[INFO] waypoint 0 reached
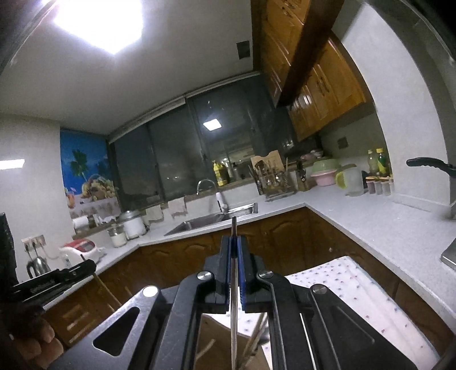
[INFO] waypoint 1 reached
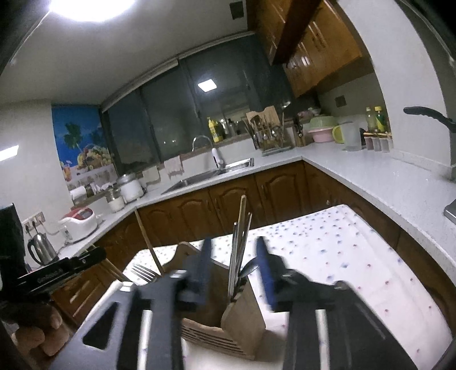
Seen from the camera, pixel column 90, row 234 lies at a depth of 0.96 m.
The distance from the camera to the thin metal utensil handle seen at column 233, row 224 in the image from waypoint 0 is 0.14 m.
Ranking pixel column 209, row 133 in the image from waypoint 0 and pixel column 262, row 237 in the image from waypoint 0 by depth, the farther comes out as pixel column 209, row 133 in the image from waypoint 0.
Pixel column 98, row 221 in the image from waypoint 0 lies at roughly 1.49 m from the camera.
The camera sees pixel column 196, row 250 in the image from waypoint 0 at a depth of 1.29 m.
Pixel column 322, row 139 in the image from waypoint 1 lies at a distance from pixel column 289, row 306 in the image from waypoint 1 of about 1.53 m.
